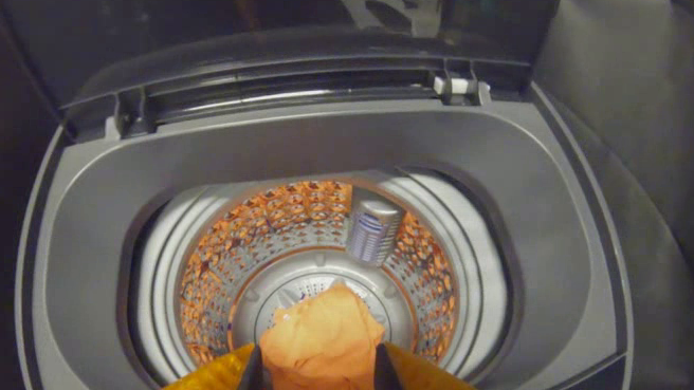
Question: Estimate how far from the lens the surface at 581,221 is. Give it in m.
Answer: Close to 0.166 meters.

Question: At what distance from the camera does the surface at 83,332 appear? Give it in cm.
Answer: 14.6 centimeters, roughly.

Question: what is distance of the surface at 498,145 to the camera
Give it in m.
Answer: Close to 0.210 meters.

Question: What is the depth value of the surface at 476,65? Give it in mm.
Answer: Close to 208 millimeters.

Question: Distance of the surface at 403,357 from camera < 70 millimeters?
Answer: No

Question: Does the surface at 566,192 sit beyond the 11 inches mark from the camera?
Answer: No

